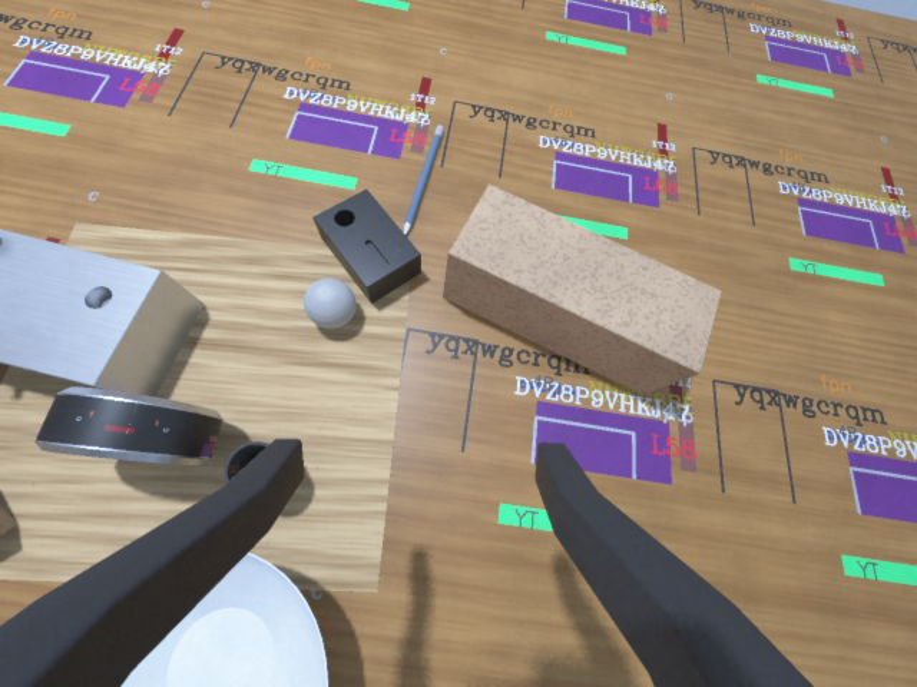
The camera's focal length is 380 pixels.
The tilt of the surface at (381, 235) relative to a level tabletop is 0 degrees.
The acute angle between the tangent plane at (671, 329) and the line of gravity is 90 degrees.
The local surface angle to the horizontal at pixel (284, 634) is 44 degrees.
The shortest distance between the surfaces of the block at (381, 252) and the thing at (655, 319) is 2.8 cm.
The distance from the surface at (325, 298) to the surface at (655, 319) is 23.9 cm.
